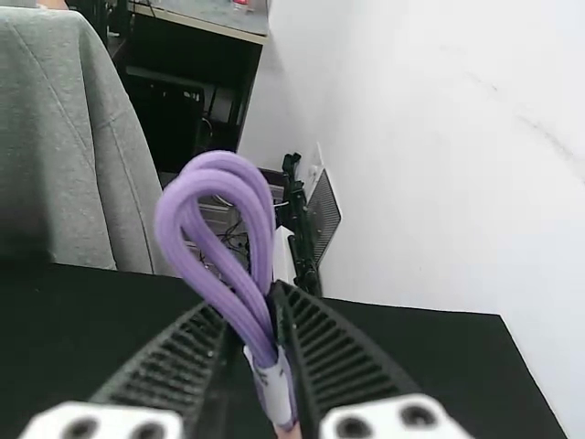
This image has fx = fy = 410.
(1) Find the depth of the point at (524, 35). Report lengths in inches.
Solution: 26.4 inches or so.
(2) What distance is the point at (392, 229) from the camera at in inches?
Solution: Roughly 38.7 inches from the viewpoint.
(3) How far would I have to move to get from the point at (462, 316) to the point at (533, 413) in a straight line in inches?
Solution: That's roughly 5.5 inches.
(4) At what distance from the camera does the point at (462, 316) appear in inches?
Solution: Somewhere near 23.0 inches.
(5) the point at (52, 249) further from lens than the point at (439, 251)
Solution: No
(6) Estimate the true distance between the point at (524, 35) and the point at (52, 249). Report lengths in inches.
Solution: Approximately 30.7 inches.
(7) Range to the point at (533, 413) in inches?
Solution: I'd estimate 19.3 inches.
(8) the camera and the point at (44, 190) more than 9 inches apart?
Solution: Yes
